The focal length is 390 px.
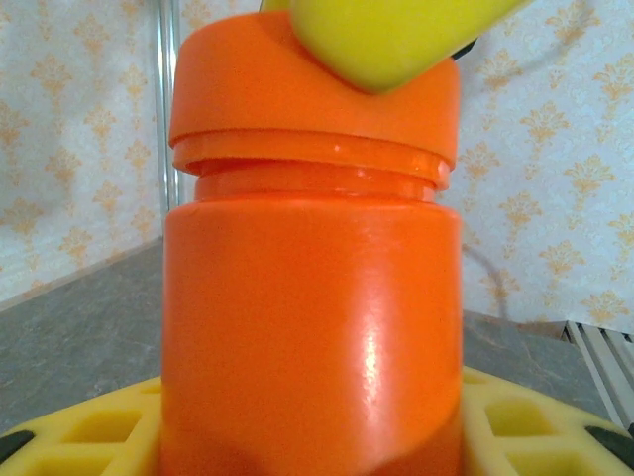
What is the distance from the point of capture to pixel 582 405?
1.370ft

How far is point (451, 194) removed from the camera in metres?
0.60

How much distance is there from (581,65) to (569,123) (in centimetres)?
7.1

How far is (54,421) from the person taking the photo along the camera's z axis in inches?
2.50

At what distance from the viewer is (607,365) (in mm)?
489

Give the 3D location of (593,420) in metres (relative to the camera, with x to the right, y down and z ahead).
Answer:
(0.044, 0.029, 0.061)

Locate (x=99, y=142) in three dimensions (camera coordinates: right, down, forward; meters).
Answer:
(-0.345, -0.156, 0.627)

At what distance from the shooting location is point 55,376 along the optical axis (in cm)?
39.3

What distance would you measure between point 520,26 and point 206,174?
0.60 m

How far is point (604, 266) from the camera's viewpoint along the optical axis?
55.0 cm

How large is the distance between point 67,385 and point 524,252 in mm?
610

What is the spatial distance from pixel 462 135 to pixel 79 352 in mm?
572

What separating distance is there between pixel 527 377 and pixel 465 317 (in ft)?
0.43

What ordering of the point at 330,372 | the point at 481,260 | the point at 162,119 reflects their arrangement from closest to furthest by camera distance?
the point at 330,372
the point at 481,260
the point at 162,119

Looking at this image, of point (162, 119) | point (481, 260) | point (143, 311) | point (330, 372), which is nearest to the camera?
point (330, 372)

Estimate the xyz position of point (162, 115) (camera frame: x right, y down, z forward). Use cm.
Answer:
(-27.8, -23.0, 72.4)

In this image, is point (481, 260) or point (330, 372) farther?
point (481, 260)

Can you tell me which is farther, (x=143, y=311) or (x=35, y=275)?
(x=35, y=275)

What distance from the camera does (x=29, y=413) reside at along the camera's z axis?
34.8 cm

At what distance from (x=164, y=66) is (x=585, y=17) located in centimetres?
64.3

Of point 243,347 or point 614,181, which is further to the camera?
point 614,181

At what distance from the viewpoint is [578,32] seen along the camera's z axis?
488 millimetres

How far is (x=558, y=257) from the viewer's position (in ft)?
1.87
